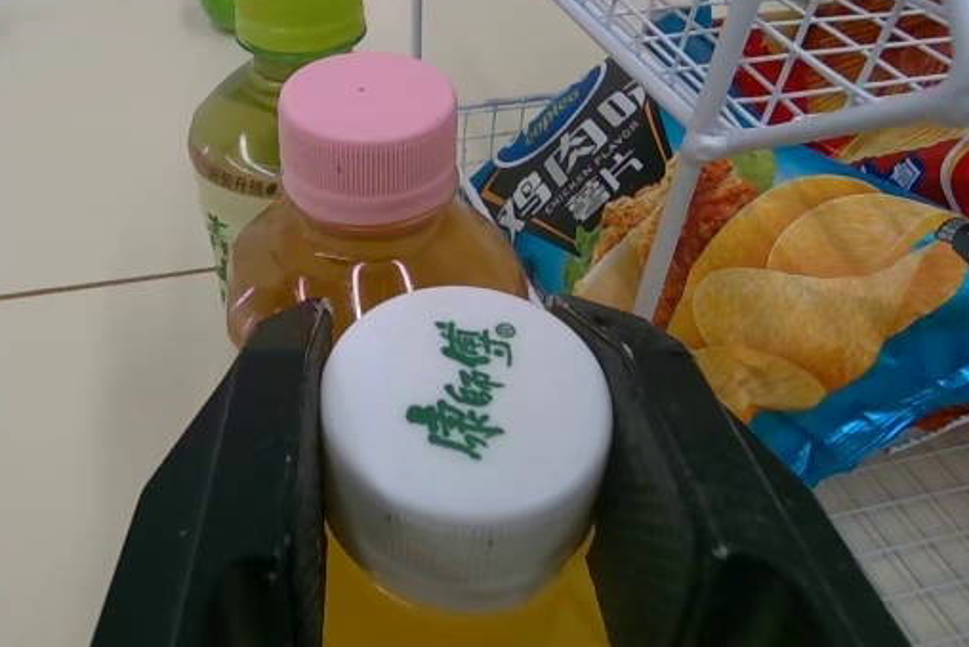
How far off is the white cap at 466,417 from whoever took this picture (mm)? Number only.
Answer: 74
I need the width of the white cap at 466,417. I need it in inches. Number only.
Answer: 1.1
